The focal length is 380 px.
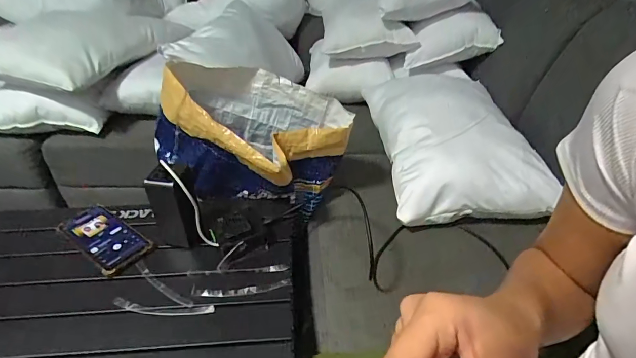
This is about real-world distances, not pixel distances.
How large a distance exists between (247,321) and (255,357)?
5.9 centimetres

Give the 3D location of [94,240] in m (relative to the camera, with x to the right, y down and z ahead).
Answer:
(-0.358, 0.098, 0.605)

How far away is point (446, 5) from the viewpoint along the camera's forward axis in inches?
39.96

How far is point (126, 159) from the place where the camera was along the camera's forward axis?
103.6 centimetres

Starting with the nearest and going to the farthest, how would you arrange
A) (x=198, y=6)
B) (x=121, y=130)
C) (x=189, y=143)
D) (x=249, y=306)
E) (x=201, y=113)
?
(x=249, y=306) → (x=201, y=113) → (x=189, y=143) → (x=121, y=130) → (x=198, y=6)

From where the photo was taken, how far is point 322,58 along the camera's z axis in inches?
43.99

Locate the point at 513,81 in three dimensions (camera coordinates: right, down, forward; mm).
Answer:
(529, -263, 1023)

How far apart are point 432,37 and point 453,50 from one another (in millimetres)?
68

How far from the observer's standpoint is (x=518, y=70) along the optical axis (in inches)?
39.80

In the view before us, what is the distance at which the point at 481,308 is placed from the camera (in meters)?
0.201

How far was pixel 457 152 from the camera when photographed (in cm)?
69.8

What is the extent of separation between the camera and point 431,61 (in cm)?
101.4

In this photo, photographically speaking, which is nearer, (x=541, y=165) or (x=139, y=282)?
(x=139, y=282)

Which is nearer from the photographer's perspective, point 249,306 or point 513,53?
point 249,306

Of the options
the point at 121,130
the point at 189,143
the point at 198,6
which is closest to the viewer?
the point at 189,143

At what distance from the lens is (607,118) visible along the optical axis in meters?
0.238

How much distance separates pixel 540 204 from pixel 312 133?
42.7 cm

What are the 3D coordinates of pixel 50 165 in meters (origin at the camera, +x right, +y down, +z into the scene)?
(-0.719, -0.037, 1.017)

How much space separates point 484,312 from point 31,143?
114.4 cm

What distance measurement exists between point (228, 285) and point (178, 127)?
27.3 centimetres

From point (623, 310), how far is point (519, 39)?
941 mm

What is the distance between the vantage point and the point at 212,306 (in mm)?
518

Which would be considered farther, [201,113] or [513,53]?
[513,53]
